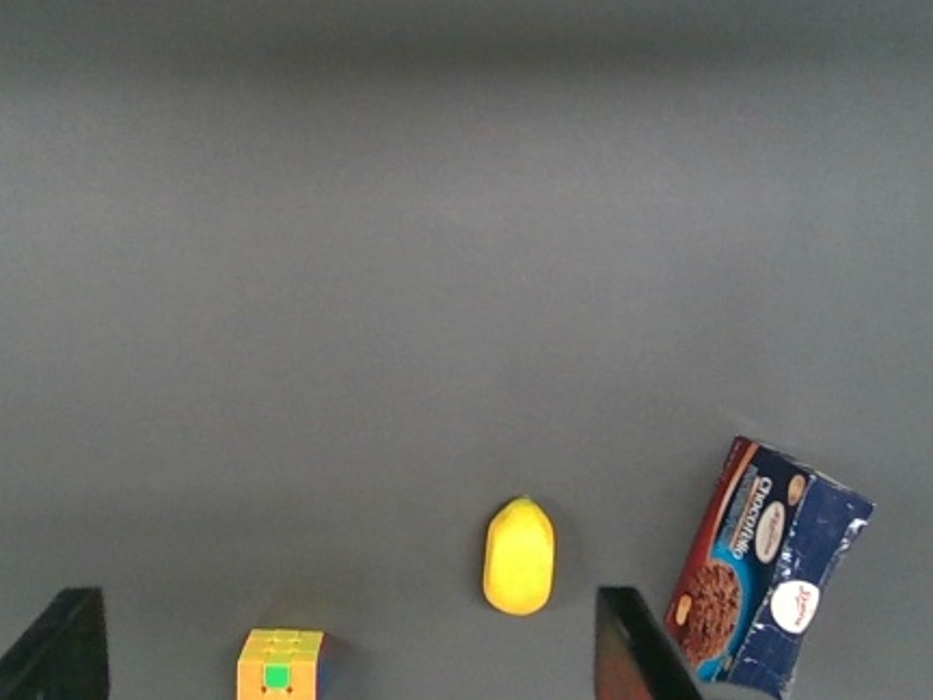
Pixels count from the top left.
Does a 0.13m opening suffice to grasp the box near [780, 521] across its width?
Yes.
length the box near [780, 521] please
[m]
About 0.155m.
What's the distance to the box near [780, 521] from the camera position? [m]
About 0.542m.
